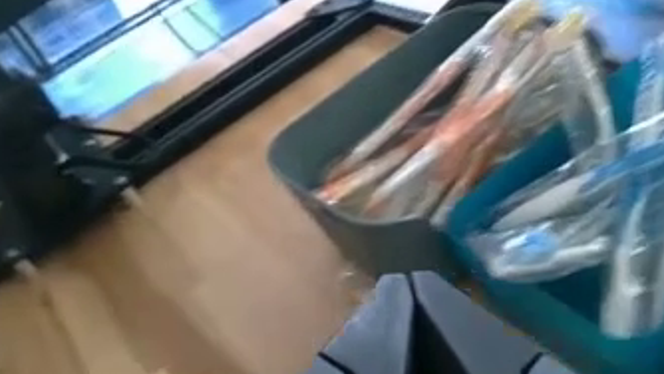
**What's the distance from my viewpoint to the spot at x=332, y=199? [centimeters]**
About 42.2 cm.

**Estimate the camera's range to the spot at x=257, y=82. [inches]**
About 25.5 in.

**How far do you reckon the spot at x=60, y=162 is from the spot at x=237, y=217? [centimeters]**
About 18.5 cm.

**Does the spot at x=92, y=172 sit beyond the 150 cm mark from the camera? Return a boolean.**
False

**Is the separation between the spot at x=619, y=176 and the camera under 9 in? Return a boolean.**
False

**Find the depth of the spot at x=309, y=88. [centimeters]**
About 63.4 cm.

